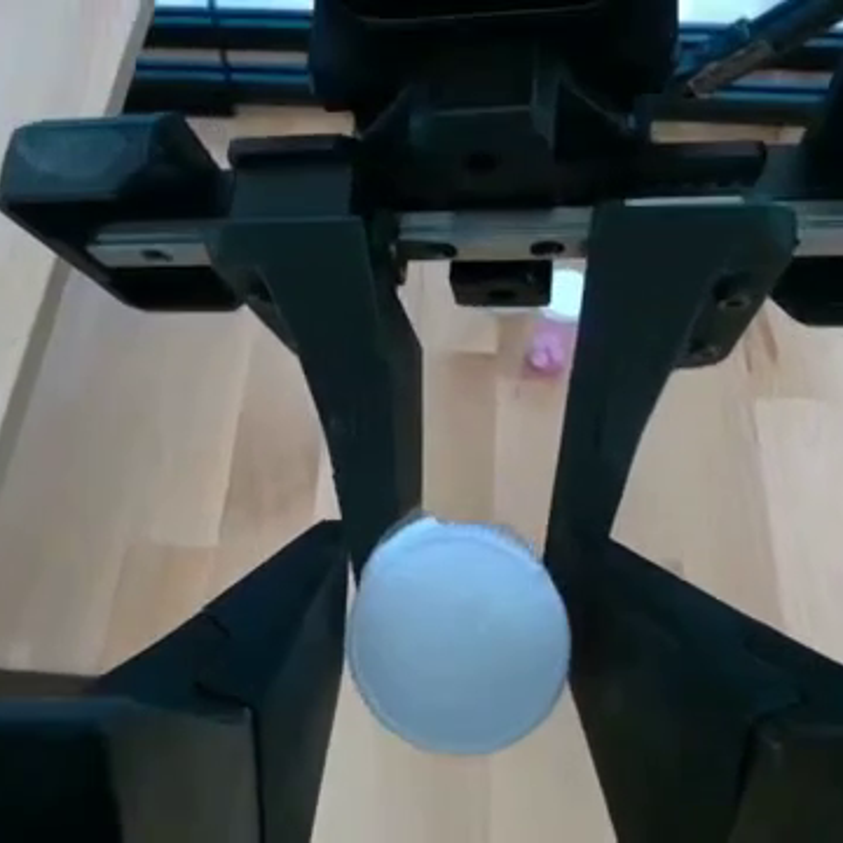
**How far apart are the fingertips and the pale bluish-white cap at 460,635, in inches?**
Approx. 1.0 in.

